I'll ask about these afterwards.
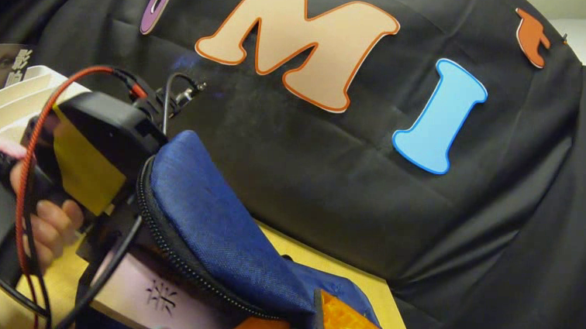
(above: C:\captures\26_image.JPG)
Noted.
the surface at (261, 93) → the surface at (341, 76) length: 18.3 centimetres
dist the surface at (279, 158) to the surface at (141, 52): 50.8 centimetres
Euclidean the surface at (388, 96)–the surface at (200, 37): 46.8 centimetres
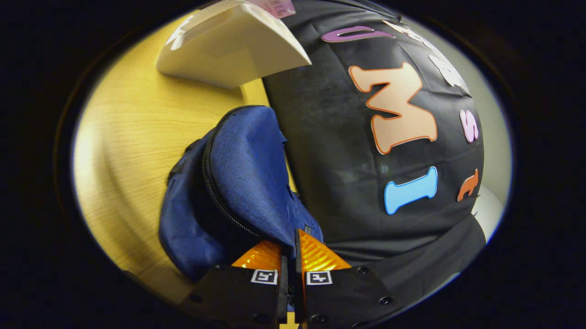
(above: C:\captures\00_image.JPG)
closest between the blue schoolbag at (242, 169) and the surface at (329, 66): the blue schoolbag at (242, 169)
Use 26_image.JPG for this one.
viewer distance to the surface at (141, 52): 51.7 centimetres
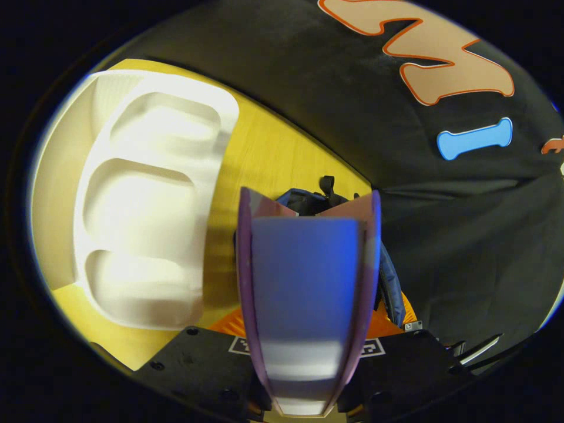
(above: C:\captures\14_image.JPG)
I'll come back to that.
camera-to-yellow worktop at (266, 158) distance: 39.2 centimetres
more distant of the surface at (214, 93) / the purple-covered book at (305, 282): the surface at (214, 93)
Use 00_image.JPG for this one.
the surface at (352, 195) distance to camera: 54.5 centimetres
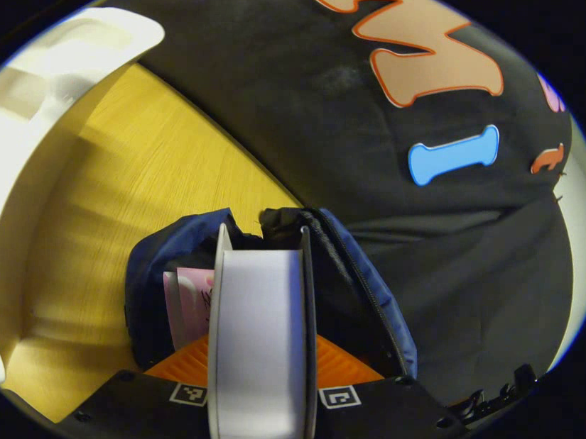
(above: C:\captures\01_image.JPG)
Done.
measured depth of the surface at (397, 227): 52.4 centimetres
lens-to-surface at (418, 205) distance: 47.6 centimetres
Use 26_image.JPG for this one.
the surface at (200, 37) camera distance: 50.4 centimetres
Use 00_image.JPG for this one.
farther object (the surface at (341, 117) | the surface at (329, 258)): the surface at (341, 117)
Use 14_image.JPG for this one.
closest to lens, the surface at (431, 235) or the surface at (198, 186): the surface at (198, 186)
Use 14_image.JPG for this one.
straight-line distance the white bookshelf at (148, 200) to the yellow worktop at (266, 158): 31.2 centimetres
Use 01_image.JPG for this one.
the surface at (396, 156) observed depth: 41.5 centimetres
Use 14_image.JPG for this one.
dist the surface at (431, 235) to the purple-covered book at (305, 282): 76.6 centimetres
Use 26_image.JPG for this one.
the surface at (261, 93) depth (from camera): 53.9 centimetres
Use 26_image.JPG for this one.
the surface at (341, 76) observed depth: 50.3 centimetres
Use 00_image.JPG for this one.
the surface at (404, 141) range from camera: 43.1 centimetres
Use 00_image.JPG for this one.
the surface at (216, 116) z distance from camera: 20.6 centimetres
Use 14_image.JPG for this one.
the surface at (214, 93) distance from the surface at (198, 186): 9.1 centimetres
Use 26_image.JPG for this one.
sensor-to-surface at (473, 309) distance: 52.7 centimetres
